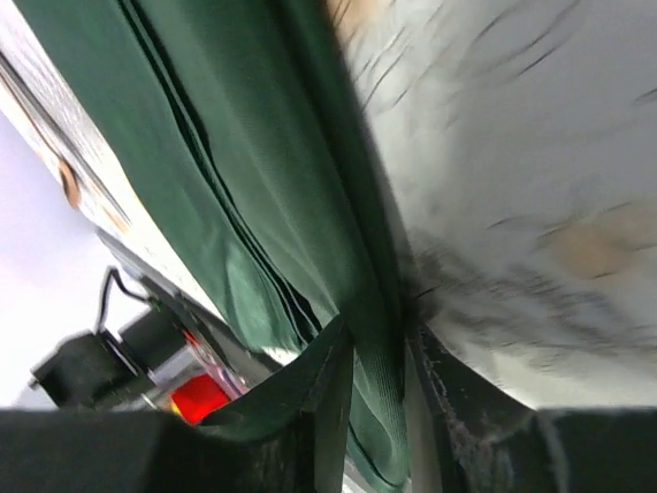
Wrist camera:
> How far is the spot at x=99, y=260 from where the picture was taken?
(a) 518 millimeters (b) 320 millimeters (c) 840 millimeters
c
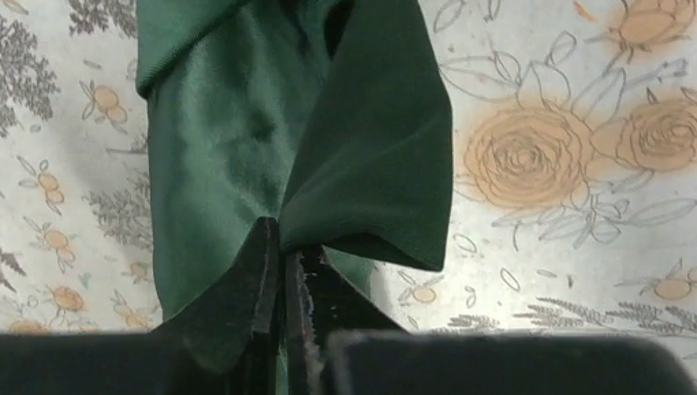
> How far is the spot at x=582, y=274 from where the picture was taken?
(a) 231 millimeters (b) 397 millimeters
a
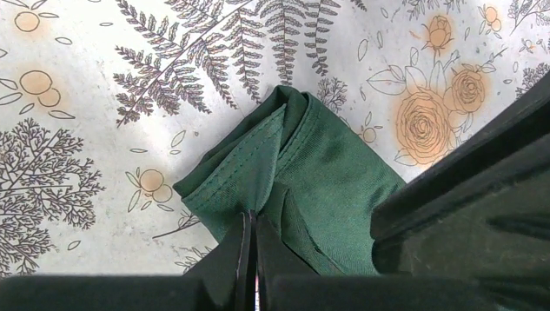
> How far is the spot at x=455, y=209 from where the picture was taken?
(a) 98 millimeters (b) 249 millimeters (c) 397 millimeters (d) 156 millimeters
a
